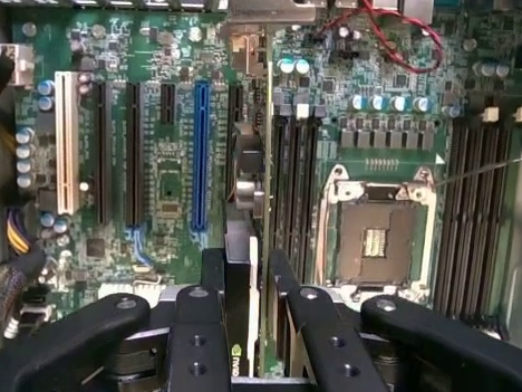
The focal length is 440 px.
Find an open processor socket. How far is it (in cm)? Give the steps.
Pixel: (379, 237)
Edge pixels: (318, 233), (432, 239)
Apparent size = √((432 - 318)² + (239 - 233)²) = 114 px
Real size ≈ 7.6 cm
Depth = focal length · real size / apparent size = 440 · 7.6 / 114 = 29.3 cm
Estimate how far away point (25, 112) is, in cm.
27.0
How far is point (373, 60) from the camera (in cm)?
26.9
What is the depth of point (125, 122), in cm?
27.1
